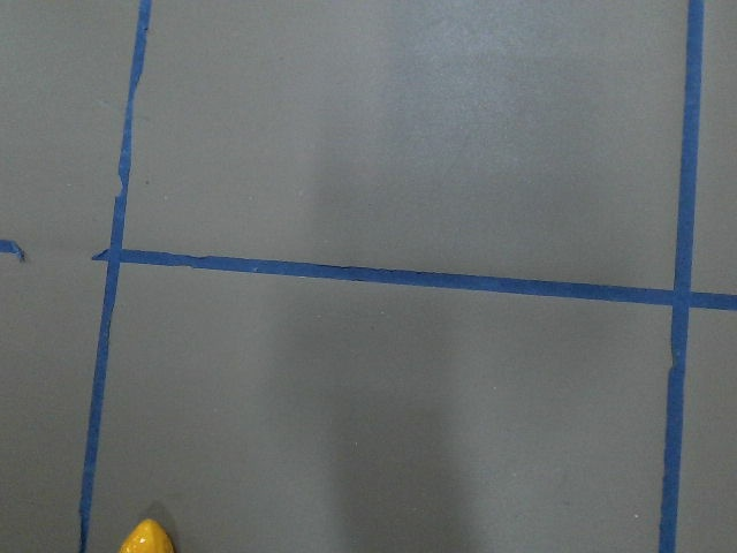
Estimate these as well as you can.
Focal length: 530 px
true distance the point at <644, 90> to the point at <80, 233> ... 41.9 centimetres
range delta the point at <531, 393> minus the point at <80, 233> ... -5.8 centimetres
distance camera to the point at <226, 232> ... 39.1 centimetres
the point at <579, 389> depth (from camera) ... 34.7 centimetres
